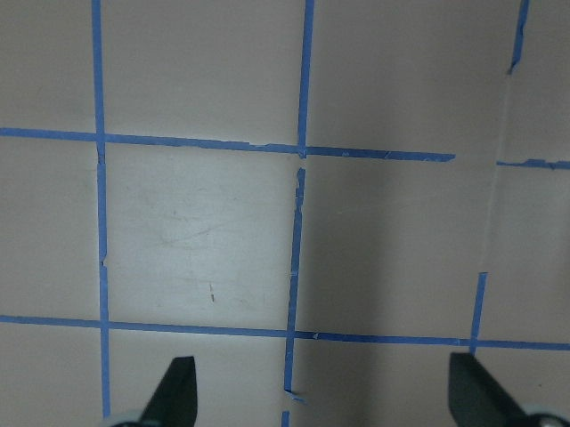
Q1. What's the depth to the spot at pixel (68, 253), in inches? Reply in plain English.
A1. The spot at pixel (68, 253) has a depth from the camera of 20.3 inches.

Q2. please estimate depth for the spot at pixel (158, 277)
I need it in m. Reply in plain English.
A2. The spot at pixel (158, 277) is at a depth of 0.522 metres.

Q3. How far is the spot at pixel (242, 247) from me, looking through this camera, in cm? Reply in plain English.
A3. The spot at pixel (242, 247) lies at roughly 51.7 centimetres from the camera.

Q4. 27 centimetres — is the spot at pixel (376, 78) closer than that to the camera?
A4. no

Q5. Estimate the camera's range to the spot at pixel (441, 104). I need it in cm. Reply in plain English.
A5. Relative to the camera, the spot at pixel (441, 104) sits at a depth of 48.7 centimetres.

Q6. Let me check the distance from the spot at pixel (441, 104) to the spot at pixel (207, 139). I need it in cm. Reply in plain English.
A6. distance from the spot at pixel (441, 104) to the spot at pixel (207, 139) is roughly 28.0 centimetres

